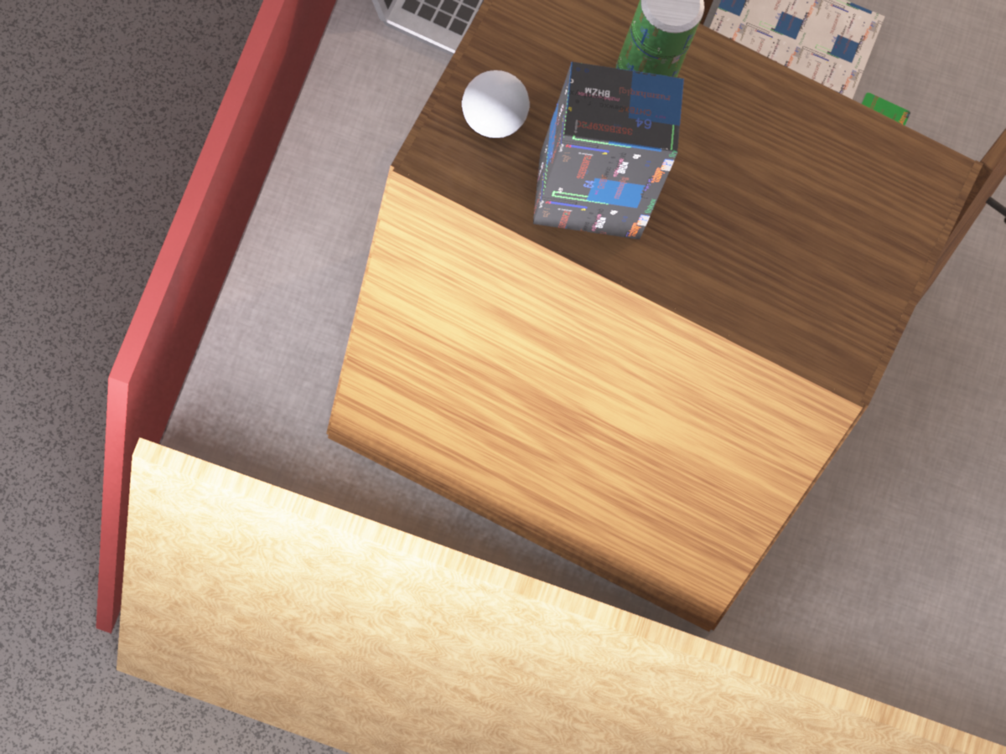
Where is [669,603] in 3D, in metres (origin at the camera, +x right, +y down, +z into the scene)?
(0.171, 0.233, 3.219)

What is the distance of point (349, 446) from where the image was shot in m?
3.251

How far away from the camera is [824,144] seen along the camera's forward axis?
2714 mm

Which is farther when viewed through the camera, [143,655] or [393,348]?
[143,655]

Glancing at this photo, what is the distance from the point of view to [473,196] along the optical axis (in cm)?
265.1

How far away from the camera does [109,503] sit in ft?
11.163

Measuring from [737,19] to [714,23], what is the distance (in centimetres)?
2.7

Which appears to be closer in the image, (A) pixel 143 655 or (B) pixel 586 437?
(B) pixel 586 437

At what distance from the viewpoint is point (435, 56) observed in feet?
11.270

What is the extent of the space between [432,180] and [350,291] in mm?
681

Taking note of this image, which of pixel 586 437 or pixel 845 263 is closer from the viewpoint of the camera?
pixel 845 263

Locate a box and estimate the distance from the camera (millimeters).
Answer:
[608,150], 2505 millimeters

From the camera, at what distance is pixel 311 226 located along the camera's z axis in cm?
334.1

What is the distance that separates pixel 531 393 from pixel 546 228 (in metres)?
0.304

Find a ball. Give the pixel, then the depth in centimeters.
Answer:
(495, 104), 262.5 centimeters

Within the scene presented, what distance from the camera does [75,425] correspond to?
3937mm

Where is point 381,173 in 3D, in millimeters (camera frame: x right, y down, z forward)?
(-131, -220, 3375)

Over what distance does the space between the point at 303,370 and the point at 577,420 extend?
45.4cm

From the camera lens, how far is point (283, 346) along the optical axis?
10.786 feet
